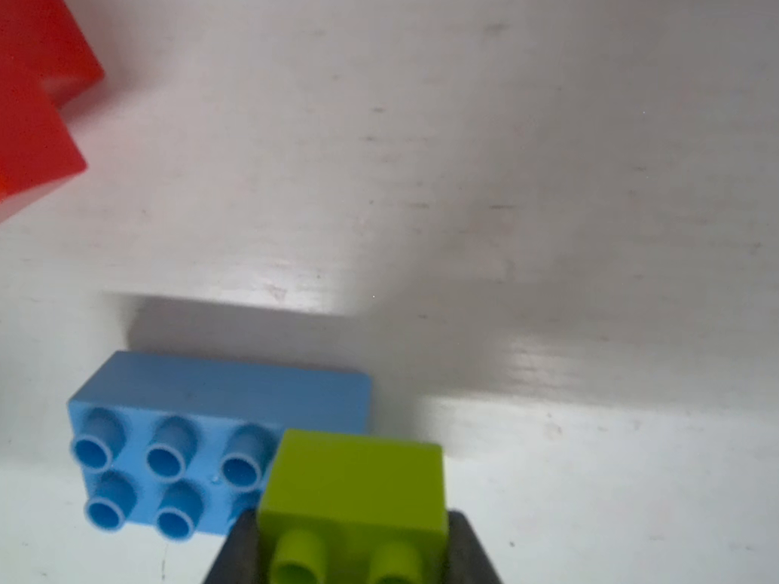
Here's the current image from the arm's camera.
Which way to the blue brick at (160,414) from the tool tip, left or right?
Left

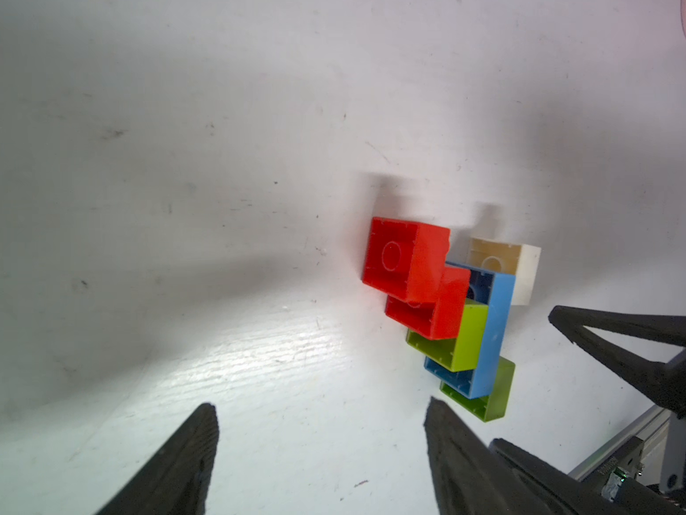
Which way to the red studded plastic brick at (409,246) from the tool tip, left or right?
Right

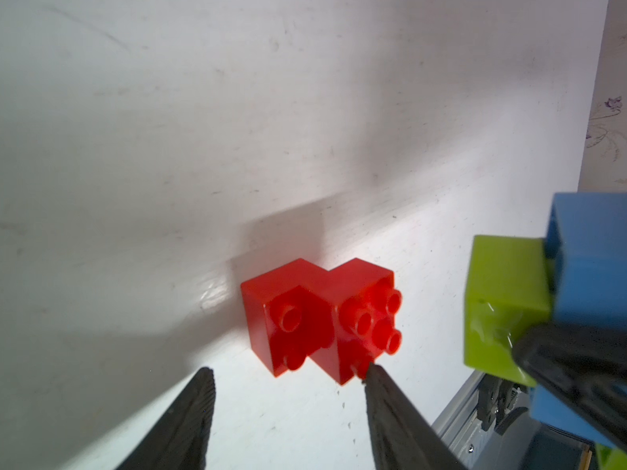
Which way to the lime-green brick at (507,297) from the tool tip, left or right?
Right

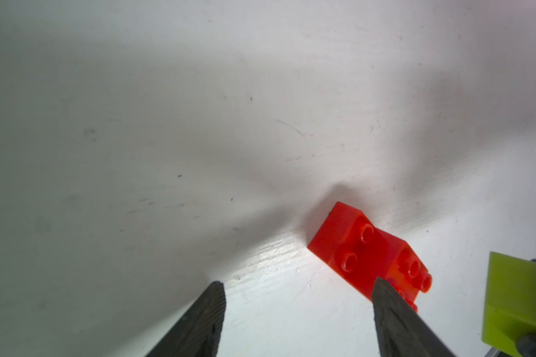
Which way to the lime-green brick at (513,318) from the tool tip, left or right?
Right

